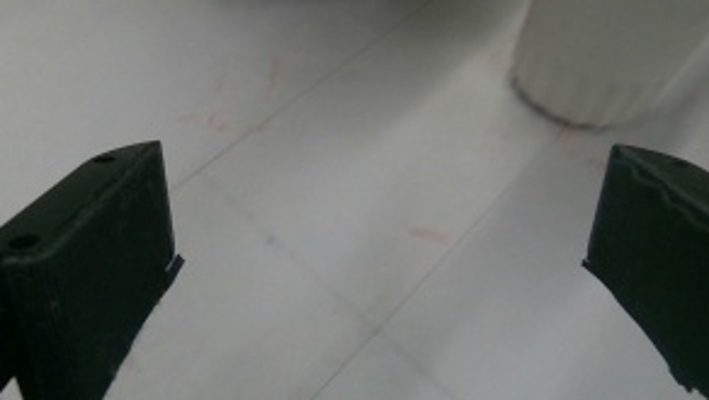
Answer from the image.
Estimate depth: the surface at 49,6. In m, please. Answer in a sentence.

The distance from the camera to the surface at 49,6 is 0.253m.

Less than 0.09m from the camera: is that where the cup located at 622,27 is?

No

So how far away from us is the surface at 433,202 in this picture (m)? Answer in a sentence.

Along the camera's viewing axis, the surface at 433,202 is 0.202m out.

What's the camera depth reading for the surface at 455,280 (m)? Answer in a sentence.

The scene depth at the surface at 455,280 is 0.185m.

